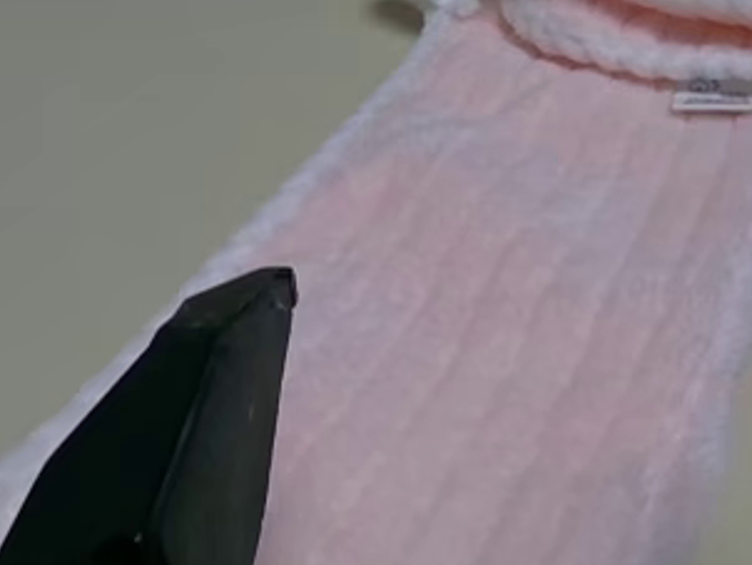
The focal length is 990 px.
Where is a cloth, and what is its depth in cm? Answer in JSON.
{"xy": [531, 255], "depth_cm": 23.6}
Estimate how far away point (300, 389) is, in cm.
20.6
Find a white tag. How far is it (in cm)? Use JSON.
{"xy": [723, 95], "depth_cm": 28.9}
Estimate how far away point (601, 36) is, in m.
0.300
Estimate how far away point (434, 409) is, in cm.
20.1
